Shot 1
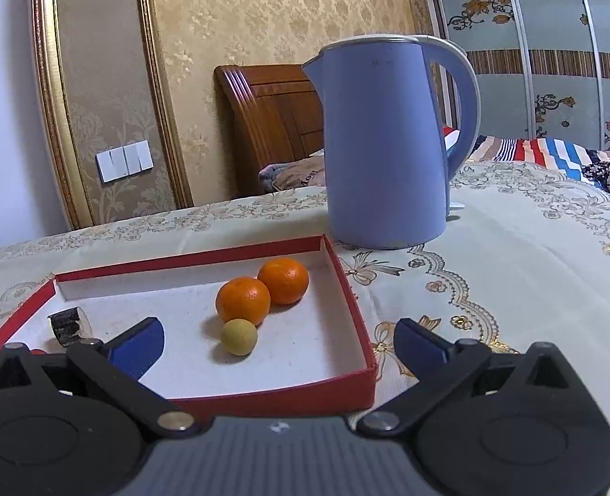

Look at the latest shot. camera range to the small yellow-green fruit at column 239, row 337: 24 centimeters
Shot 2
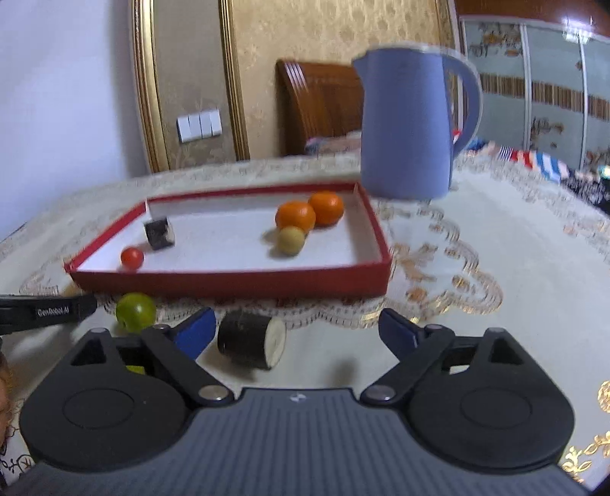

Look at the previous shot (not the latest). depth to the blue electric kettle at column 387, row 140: 35 centimeters
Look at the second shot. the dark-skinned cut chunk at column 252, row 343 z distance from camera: 14 centimeters
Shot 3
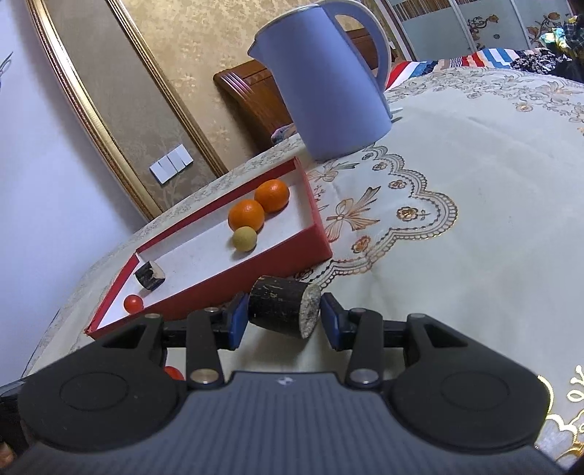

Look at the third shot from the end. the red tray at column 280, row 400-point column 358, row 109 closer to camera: The red tray at column 280, row 400
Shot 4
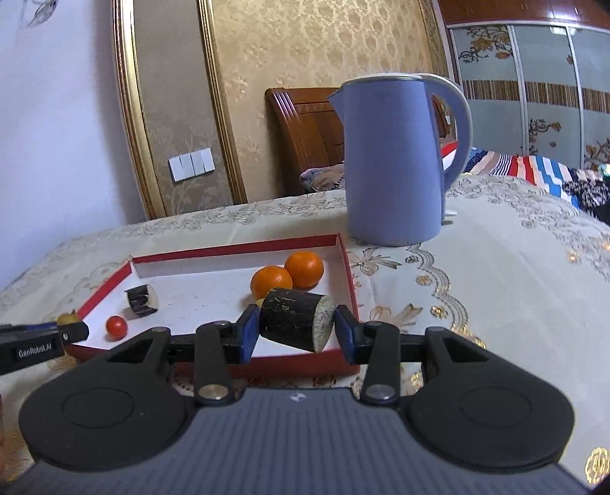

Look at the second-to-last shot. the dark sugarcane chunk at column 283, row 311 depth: 12 centimeters
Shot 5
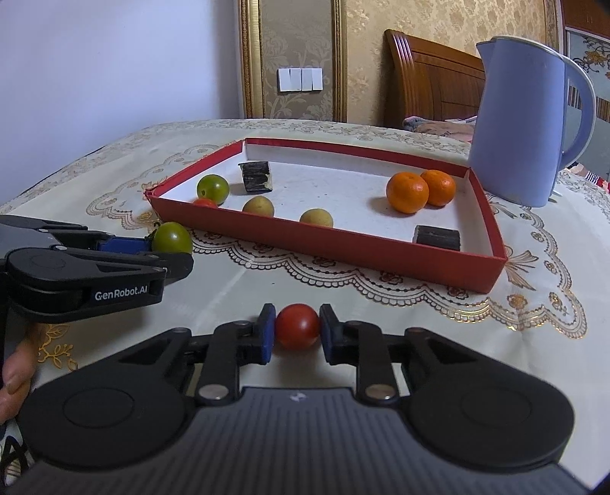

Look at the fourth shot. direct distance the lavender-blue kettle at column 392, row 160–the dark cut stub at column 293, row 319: 29 centimeters
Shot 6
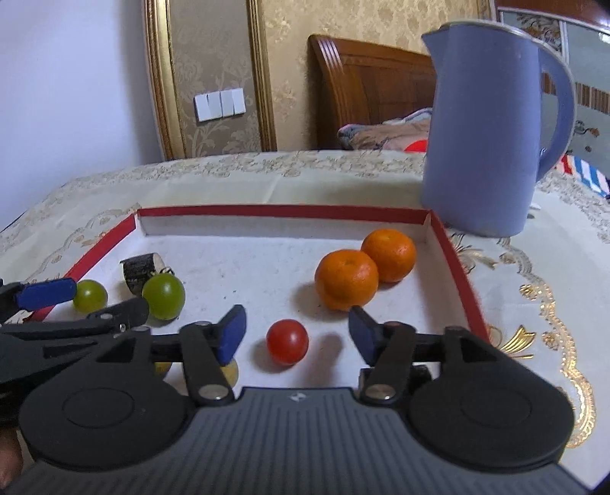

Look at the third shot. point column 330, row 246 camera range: 23 centimeters
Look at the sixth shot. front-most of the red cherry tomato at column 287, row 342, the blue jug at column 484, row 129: The red cherry tomato
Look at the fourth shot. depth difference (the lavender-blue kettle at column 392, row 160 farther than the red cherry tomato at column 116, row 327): 8 centimeters
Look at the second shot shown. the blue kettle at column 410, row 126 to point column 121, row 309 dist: 40 centimeters
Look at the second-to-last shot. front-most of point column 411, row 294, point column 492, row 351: Point column 492, row 351
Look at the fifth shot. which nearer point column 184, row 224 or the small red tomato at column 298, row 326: The small red tomato at column 298, row 326
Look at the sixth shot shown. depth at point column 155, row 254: 22 centimeters
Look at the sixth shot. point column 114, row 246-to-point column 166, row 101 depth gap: 49 centimeters
